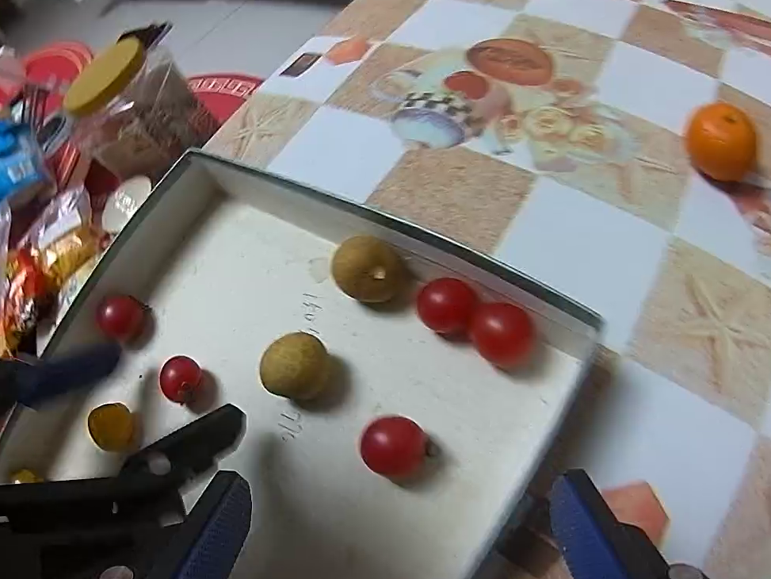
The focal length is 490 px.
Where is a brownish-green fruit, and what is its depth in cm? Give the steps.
Position in the image: (369, 270)
Edge pixels: (335, 253), (401, 286)
Apparent size = sqrt((401 - 335)^2 + (286 - 253)^2) = 74 px
True size ≈ 2.8 cm
Depth = focal length * true size / apparent size = 490 * 2.8 / 74 = 18.5 cm
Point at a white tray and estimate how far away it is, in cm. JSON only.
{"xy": [352, 567], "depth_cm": 16.3}
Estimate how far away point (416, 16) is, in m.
0.269
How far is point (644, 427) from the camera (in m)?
0.163
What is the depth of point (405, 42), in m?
0.260
